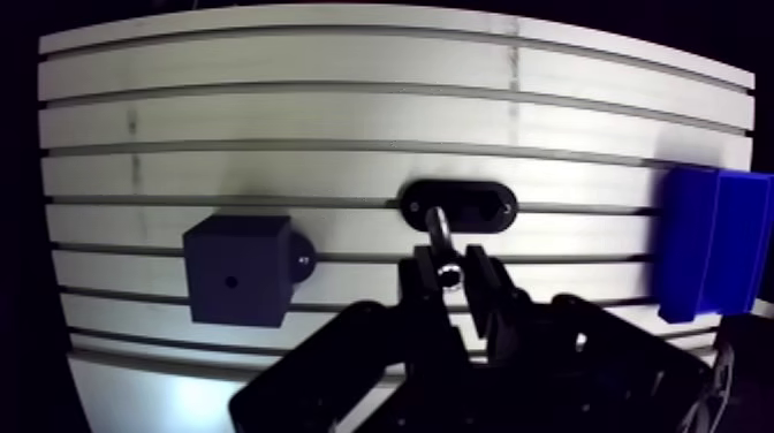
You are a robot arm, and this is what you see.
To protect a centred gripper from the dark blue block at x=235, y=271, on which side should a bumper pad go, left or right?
Left.
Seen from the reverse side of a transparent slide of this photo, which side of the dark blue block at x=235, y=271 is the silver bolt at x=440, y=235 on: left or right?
Left.
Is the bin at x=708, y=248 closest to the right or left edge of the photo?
Right.
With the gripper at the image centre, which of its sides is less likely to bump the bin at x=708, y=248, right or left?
Left.
